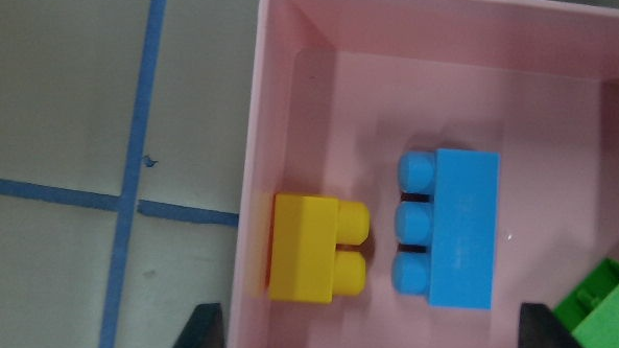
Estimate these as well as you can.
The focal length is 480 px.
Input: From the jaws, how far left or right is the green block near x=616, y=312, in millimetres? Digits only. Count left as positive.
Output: -157
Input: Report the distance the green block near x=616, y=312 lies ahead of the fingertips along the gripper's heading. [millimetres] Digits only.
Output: 128
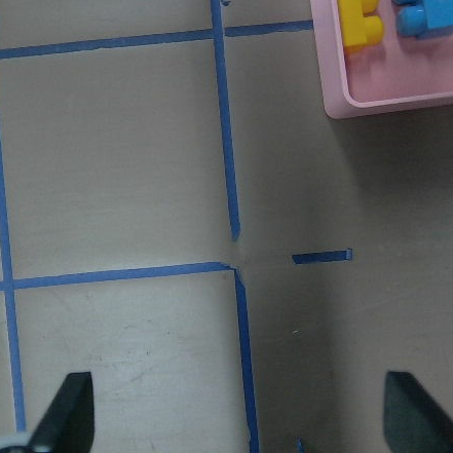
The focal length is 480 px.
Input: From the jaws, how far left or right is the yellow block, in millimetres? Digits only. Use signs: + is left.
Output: -135
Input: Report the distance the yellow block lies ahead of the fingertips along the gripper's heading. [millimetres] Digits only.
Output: 317
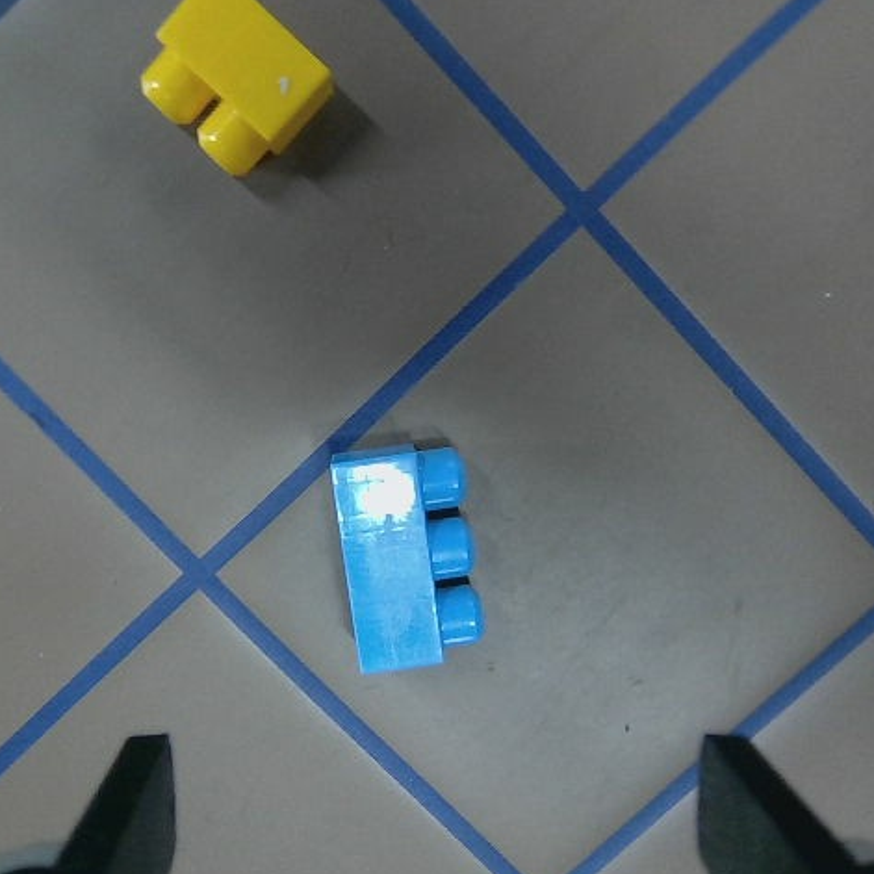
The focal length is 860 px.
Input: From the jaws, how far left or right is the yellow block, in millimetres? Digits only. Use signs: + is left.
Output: +71
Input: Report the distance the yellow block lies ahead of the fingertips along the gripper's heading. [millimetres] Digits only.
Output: 207
